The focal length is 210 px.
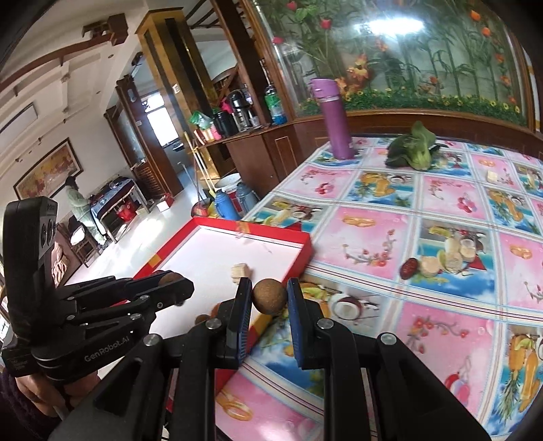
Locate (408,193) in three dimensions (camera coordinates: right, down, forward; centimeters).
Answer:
(25.0, -6.4, 31.1)

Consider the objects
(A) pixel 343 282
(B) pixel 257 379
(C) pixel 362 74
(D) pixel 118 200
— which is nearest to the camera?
(B) pixel 257 379

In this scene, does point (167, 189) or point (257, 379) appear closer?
point (257, 379)

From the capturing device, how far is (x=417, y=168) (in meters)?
0.35

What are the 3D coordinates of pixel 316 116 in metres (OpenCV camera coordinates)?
(0.316, -0.759, 1.240)

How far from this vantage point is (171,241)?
374mm

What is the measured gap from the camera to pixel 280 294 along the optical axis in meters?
0.11

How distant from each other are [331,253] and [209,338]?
23.2 cm

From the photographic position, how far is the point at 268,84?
1.36 metres

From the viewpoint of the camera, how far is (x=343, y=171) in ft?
1.48

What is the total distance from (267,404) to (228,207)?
66.52 inches

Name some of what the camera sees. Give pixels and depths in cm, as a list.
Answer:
- fruit-print tablecloth (390,237): 25.5 cm

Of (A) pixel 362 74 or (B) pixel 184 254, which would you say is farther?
(A) pixel 362 74

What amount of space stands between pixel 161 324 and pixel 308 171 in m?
0.45

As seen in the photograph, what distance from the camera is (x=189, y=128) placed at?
1850 mm

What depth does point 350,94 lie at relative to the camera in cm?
104.7

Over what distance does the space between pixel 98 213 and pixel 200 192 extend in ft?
6.24

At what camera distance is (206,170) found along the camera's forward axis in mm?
2065
